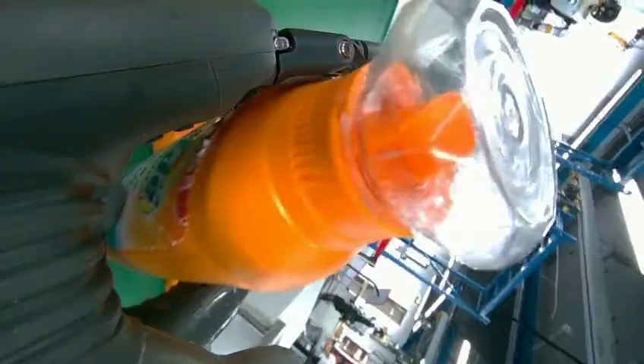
Seen from the camera, pixel (285, 18) lies at a depth of 462 millimeters.
